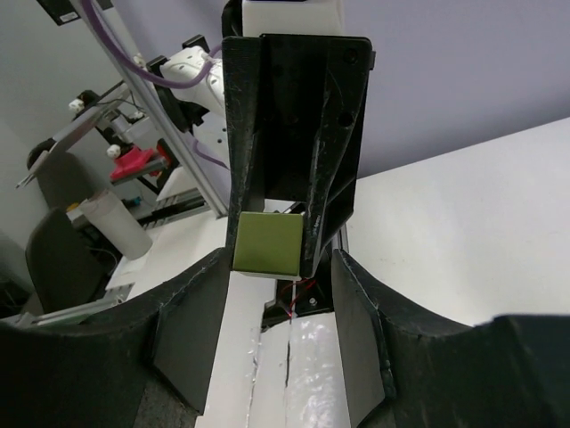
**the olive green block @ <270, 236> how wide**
30 mm

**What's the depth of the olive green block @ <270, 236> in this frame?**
164 mm

